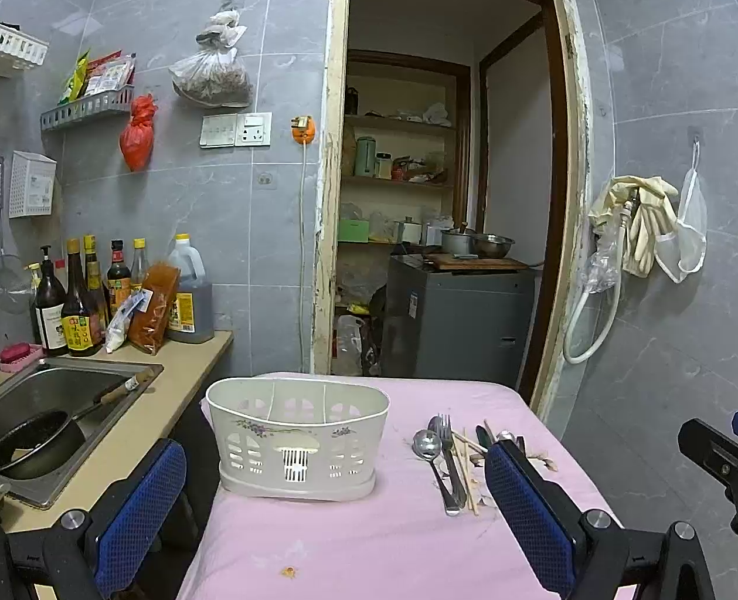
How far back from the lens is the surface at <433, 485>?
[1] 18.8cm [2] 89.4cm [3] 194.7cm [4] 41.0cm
[4]
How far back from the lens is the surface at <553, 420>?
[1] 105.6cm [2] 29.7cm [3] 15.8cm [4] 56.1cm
[1]
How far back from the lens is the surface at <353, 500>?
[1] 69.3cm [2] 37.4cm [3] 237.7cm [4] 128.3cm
[2]
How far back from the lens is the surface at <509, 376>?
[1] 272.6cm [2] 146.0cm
[2]
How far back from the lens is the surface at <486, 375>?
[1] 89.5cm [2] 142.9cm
[2]
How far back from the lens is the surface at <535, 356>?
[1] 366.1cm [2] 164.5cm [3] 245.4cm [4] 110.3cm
[4]
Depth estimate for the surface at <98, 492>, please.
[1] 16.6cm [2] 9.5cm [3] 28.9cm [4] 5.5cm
[3]
